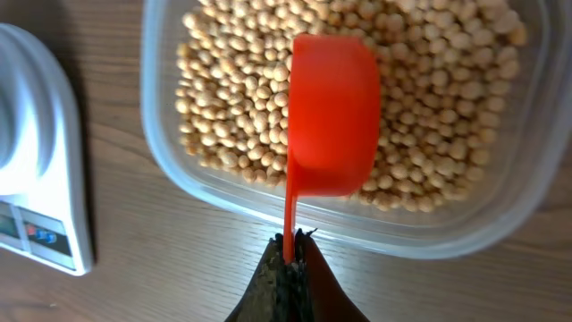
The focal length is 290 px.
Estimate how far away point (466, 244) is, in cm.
10.3
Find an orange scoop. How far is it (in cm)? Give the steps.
Position in the image: (334, 108)
Edge pixels: (289, 148), (374, 152)
Size in pixels = √((374 − 289)² + (152 − 148)²) = 85 px
Physical size ≈ 2.9 cm
Depth = focal length × physical size / size in pixels = 290 × 2.9 / 85 = 9.9 cm
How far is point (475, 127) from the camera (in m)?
0.113
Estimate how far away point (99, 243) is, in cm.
27.5
